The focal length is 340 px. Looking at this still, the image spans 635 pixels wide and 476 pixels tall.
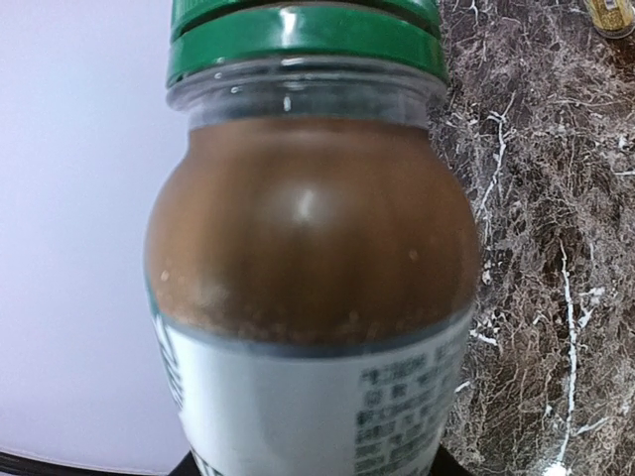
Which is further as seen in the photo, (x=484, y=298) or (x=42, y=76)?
(x=42, y=76)

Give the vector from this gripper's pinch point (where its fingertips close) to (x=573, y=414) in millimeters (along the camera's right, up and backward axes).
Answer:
(250, -113, -133)

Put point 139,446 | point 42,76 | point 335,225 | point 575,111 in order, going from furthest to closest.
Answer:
1. point 139,446
2. point 42,76
3. point 575,111
4. point 335,225

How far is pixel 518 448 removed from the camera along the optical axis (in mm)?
258

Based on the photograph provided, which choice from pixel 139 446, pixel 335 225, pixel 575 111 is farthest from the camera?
pixel 139 446

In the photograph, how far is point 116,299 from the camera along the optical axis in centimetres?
51.0

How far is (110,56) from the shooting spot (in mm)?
480

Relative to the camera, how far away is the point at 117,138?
0.503 meters

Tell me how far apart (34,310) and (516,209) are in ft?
2.370

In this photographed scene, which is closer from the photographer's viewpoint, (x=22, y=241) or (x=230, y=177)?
(x=230, y=177)

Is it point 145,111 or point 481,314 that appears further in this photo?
point 145,111

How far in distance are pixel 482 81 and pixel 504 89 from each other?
47 mm

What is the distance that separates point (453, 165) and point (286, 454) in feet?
1.534

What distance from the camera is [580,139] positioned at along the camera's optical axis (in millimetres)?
288

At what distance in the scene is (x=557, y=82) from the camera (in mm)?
321

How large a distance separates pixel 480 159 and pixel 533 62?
0.166 metres

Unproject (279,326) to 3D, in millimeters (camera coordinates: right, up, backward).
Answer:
(-4, -12, -45)

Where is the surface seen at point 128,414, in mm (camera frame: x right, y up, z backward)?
(-334, -323, -511)

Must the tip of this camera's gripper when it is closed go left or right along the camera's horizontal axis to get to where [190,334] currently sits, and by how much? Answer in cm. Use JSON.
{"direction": "left", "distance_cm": 2.0}

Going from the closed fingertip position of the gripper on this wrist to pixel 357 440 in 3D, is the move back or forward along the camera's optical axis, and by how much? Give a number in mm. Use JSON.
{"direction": "back", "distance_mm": 44}

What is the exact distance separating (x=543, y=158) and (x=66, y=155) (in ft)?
2.273

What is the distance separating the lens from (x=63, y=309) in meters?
0.459

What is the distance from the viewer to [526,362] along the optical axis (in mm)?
288

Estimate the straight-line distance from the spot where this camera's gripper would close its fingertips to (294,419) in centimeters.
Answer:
5.3

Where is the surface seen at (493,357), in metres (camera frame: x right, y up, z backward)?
(0.202, -0.130, -0.321)

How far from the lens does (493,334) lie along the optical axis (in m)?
0.331

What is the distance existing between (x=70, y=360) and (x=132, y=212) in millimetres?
284
